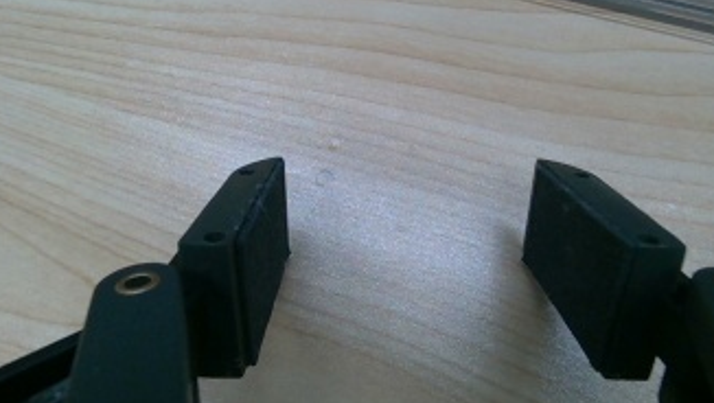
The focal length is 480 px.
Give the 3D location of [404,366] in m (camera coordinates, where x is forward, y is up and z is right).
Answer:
(0.104, -0.035, 0.010)

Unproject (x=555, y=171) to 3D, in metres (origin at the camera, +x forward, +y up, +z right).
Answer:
(0.089, 0.006, 0.037)

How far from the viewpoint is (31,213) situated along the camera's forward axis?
11.9cm

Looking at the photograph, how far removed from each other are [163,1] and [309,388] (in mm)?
125

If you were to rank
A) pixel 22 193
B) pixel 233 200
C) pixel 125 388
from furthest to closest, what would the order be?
pixel 22 193, pixel 233 200, pixel 125 388

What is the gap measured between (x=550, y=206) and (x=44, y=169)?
4.83 inches

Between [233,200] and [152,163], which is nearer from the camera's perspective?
[233,200]

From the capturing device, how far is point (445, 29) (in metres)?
0.14

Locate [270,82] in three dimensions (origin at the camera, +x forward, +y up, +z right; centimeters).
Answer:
(13.6, 3.4, -2.5)

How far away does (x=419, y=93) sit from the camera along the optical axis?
0.13 m

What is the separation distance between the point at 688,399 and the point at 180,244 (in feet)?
0.23

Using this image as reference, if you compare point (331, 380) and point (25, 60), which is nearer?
point (331, 380)

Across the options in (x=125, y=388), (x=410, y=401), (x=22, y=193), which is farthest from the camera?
(x=22, y=193)

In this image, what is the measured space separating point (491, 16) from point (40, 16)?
14.1 cm

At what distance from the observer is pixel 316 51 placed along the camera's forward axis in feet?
0.46

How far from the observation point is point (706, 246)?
11.5cm

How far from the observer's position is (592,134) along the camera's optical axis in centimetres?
12.8

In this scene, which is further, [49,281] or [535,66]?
[535,66]

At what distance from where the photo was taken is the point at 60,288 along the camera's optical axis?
11.1 centimetres

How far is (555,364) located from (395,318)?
36 millimetres

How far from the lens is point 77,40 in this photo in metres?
0.14

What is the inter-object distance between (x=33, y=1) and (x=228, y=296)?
0.14 m

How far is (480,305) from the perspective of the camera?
0.358 feet
